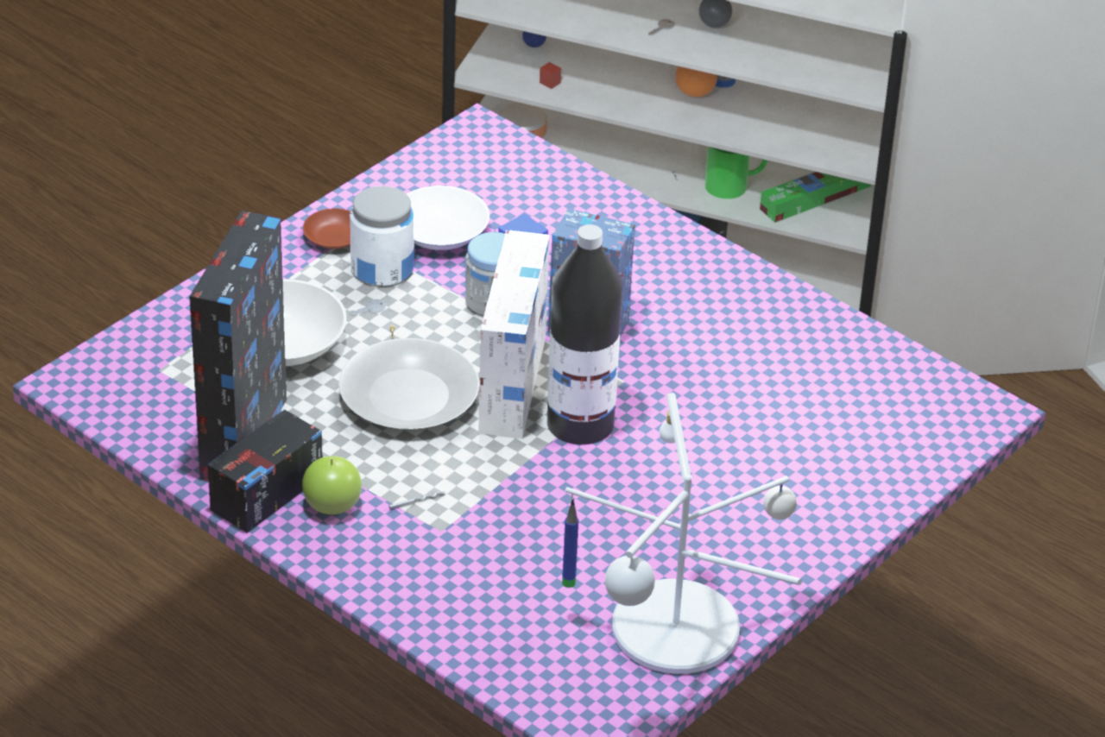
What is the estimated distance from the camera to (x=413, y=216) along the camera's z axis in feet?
13.254

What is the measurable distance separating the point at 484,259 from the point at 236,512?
53.0 cm

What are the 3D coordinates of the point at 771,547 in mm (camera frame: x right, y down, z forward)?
(272, 222, 3700)

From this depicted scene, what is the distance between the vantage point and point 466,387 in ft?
12.764

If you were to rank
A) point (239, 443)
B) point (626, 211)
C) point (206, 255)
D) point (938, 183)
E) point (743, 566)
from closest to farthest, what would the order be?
point (743, 566), point (239, 443), point (626, 211), point (938, 183), point (206, 255)

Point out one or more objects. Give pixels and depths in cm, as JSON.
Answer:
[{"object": "box", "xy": [263, 470], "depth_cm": 366.1}]

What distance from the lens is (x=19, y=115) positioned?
577.3 centimetres

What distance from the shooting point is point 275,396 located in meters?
3.830

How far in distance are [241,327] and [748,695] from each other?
1.352m

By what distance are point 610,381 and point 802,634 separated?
1095mm

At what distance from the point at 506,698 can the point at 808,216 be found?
1.809 m

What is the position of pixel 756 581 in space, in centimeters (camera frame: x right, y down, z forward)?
(25.0, 26.1, 365.3)

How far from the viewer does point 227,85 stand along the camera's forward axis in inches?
231.29

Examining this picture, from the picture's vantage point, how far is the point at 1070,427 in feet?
16.936

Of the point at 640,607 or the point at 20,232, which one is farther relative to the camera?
the point at 20,232

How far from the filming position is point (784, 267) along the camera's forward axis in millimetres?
5231

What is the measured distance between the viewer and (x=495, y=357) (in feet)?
12.336
